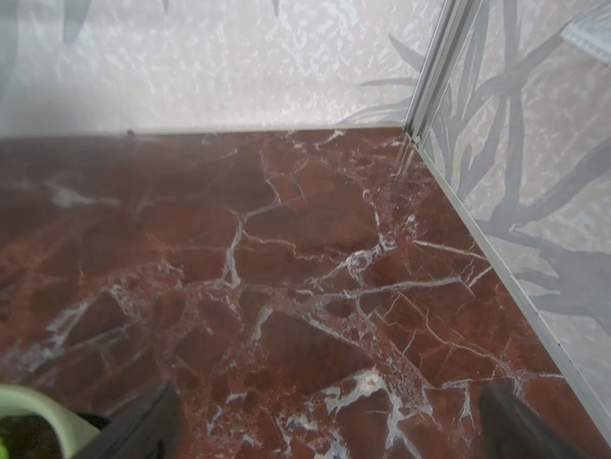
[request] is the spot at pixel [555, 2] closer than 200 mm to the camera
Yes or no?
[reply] no
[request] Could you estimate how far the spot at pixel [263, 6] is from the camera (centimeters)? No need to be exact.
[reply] 37 cm
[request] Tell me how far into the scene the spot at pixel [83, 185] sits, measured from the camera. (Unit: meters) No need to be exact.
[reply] 0.36 m
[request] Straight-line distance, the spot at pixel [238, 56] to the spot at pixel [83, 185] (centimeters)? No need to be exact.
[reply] 23 cm
